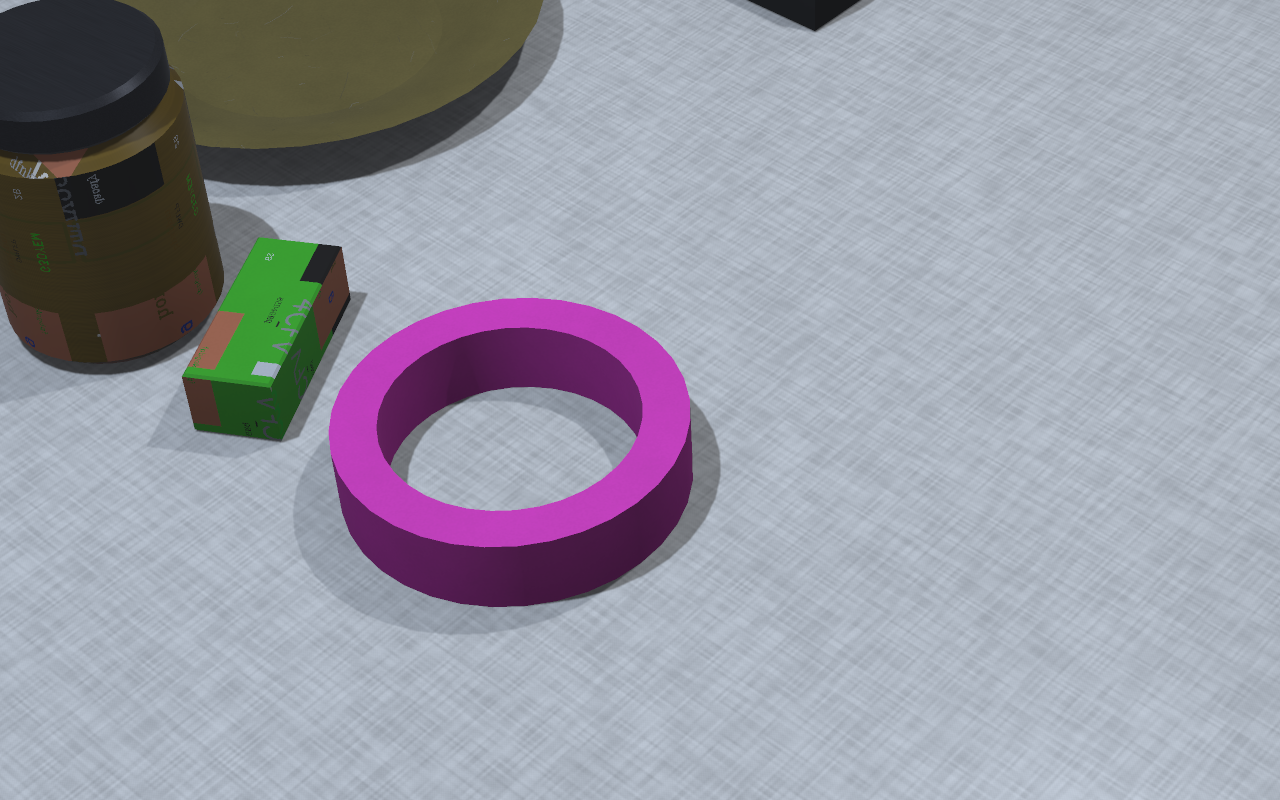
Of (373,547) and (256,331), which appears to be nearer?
(373,547)

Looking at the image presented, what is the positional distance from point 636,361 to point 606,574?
6.9 cm

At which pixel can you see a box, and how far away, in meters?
(267, 339), 0.684 meters

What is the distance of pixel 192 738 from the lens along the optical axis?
60.3 centimetres

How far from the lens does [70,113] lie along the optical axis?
2.126 ft

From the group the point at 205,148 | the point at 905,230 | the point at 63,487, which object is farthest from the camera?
the point at 205,148

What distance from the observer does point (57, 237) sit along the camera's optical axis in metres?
0.67

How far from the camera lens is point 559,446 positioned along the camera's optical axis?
0.68 m

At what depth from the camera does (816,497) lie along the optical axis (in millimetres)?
657

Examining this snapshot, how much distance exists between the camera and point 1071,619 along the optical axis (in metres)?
0.62

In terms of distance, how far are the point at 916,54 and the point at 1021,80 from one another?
40 mm

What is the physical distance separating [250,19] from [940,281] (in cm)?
28.7

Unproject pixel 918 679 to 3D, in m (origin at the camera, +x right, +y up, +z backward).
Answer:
(0.074, -0.074, -0.606)

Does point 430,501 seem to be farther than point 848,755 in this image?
Yes

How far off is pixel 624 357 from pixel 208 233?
0.14 m

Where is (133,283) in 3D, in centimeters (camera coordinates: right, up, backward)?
(-15.2, 3.5, -68.9)

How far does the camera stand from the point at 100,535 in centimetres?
65.9

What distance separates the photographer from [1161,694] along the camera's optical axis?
0.60 m
